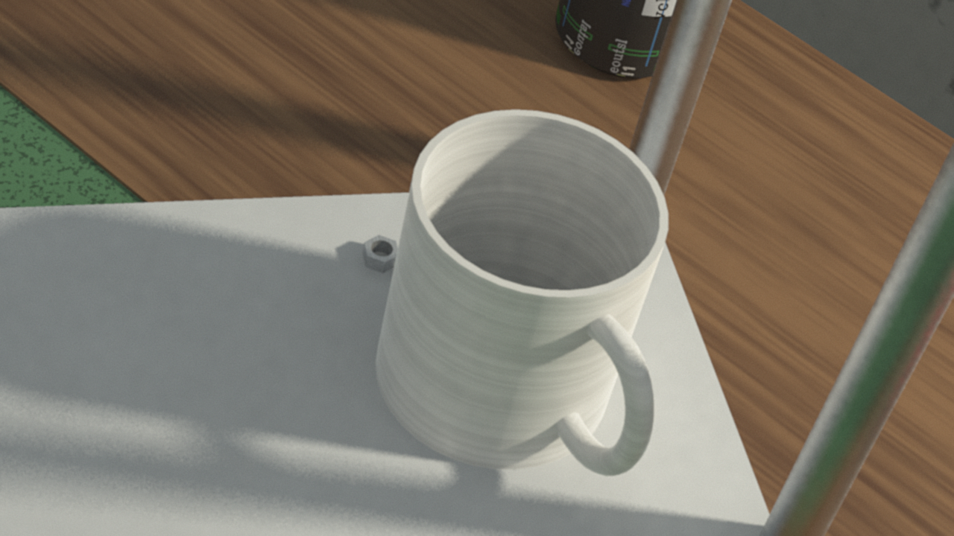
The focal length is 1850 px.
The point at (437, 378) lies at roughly 25.6 in from the camera.
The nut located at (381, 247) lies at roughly 28.9 in from the camera.
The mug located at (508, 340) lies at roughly 24.5 in from the camera.
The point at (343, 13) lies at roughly 33.6 in from the camera.
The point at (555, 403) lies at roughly 25.6 in from the camera.
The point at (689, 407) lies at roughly 27.9 in from the camera.
